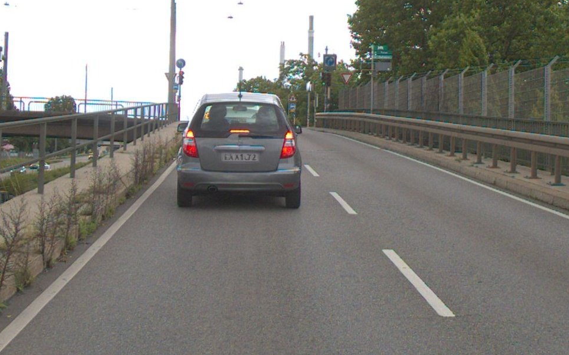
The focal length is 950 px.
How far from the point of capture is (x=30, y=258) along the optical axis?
24.3 feet

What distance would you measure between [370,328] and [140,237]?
4.56 metres

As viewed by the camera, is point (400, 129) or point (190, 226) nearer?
point (190, 226)

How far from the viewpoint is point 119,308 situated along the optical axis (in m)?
7.20

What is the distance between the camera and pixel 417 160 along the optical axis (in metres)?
24.6

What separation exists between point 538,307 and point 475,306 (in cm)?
48

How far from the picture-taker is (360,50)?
50.4 metres

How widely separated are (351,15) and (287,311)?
44437 millimetres

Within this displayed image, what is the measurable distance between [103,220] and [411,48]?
33.7 meters

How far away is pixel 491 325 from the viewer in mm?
6886

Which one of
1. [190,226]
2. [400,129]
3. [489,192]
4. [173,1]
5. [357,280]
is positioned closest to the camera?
[357,280]

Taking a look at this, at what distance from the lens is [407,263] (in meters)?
9.29

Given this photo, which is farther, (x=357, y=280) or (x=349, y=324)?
(x=357, y=280)

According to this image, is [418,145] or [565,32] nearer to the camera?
[418,145]

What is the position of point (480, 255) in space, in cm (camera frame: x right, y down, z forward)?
(202, 76, 986)

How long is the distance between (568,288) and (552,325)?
58.7 inches

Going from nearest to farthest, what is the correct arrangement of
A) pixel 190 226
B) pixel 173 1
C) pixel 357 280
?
pixel 357 280 → pixel 190 226 → pixel 173 1

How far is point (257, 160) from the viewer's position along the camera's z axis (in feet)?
42.9

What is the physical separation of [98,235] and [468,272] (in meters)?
4.26

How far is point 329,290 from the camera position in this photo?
26.4 feet

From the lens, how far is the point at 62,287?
7.86m

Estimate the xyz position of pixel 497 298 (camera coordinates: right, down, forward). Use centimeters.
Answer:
(171, 93, 774)

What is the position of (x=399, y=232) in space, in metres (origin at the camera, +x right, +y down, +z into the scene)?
(1.38, 0.63, 11.50)
